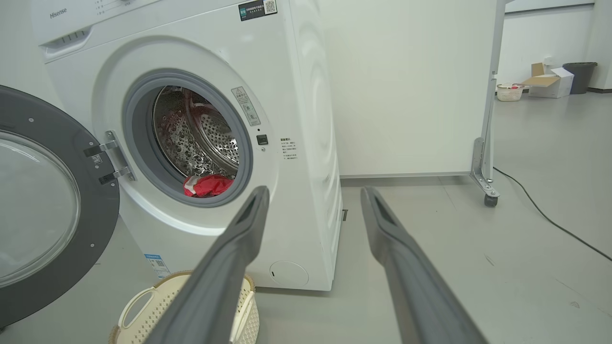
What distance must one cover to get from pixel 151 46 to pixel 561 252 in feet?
3.633

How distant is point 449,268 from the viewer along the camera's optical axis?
2.094 feet

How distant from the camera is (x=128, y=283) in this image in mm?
780

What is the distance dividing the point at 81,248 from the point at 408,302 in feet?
2.179

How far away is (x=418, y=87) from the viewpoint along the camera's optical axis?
0.850 metres

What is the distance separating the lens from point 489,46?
2.418 feet

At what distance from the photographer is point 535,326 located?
46.6 centimetres

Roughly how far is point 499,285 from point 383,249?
72.7 centimetres

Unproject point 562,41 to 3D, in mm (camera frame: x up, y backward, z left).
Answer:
(1180, -2005, -2378)

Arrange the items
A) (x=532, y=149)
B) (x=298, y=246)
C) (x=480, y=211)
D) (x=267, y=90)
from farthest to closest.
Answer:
(x=532, y=149)
(x=480, y=211)
(x=298, y=246)
(x=267, y=90)

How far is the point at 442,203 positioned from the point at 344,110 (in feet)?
1.758

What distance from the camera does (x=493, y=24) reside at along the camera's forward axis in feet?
2.320

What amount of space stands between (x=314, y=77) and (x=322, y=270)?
17.76 inches

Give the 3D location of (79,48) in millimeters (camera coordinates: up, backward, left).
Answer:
(237, -433, 440)

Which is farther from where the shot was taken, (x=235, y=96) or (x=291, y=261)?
(x=291, y=261)

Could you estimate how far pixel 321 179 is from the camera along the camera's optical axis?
21.52 inches

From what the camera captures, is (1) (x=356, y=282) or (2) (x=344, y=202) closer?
(1) (x=356, y=282)

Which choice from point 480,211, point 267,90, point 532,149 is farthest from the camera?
point 532,149

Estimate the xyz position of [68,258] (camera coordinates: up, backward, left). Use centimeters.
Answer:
(-18.1, -45.3, 48.3)

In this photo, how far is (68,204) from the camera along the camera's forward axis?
45.3 cm

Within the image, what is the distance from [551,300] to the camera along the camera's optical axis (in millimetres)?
507

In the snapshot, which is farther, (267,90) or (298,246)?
(298,246)

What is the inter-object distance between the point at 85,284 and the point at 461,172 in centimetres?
150.3
